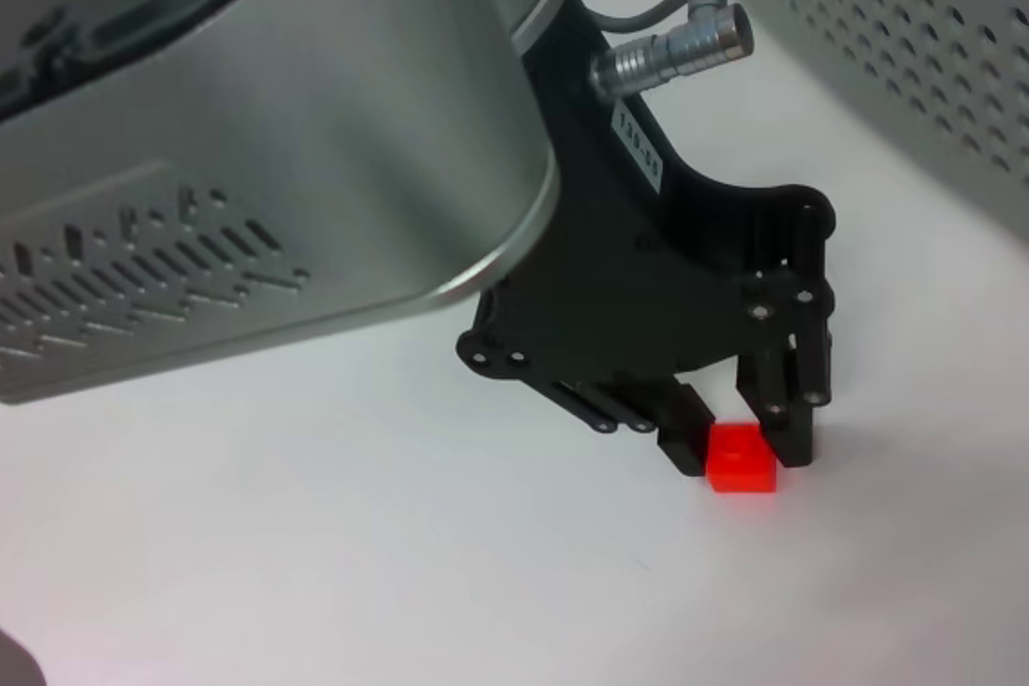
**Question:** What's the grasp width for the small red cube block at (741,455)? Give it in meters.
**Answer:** 0.016 meters.

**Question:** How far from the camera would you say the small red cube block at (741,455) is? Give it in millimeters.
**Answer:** 280 millimeters.

